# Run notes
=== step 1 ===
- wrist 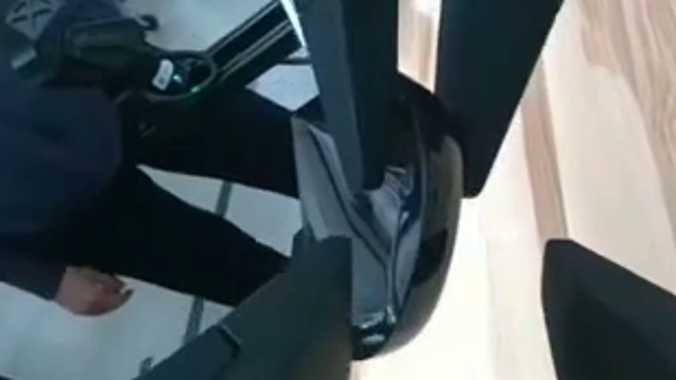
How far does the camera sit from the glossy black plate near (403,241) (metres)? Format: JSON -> {"answer_m": 0.121}
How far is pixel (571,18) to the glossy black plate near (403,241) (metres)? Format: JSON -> {"answer_m": 0.305}
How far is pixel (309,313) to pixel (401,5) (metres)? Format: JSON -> {"answer_m": 0.483}
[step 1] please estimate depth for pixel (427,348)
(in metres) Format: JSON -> {"answer_m": 0.345}
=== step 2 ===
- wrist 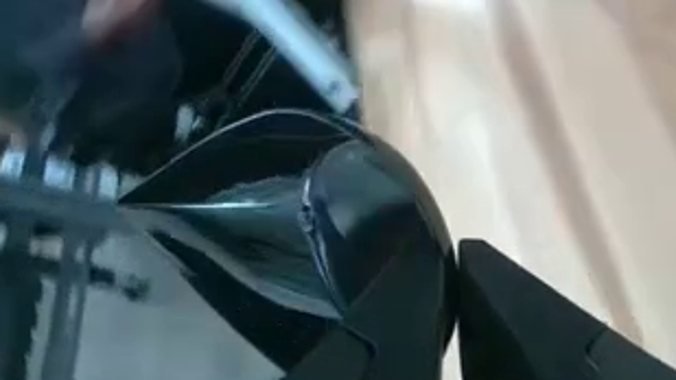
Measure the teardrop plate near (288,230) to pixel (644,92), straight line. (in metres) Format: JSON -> {"answer_m": 0.207}
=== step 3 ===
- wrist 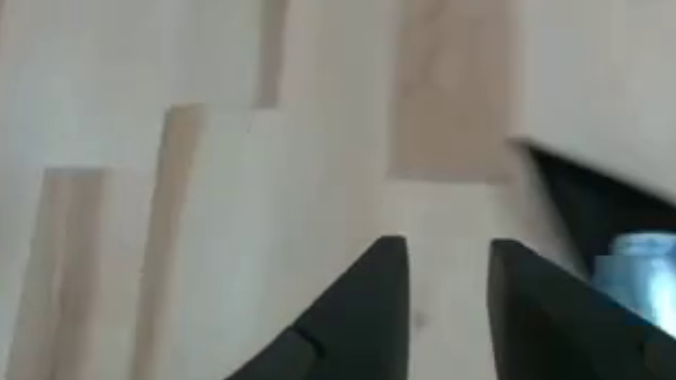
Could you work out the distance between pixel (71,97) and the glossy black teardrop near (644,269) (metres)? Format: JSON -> {"answer_m": 0.230}
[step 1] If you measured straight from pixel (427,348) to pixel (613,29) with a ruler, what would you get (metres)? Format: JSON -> {"answer_m": 0.187}
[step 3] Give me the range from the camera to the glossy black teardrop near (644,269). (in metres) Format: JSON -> {"answer_m": 0.241}
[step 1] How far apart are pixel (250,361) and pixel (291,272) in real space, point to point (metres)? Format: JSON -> {"answer_m": 0.024}
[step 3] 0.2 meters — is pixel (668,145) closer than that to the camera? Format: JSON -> {"answer": false}
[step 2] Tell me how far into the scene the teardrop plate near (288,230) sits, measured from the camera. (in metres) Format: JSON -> {"answer_m": 0.137}
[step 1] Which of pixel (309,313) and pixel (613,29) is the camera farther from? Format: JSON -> {"answer": "pixel (613,29)"}
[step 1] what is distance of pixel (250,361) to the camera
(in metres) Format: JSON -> {"answer_m": 0.069}
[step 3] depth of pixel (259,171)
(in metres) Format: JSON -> {"answer_m": 0.273}
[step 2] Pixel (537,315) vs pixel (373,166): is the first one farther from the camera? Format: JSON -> {"answer": false}
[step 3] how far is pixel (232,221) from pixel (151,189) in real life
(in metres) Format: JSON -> {"answer_m": 0.035}
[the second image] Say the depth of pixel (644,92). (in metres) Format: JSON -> {"answer_m": 0.285}
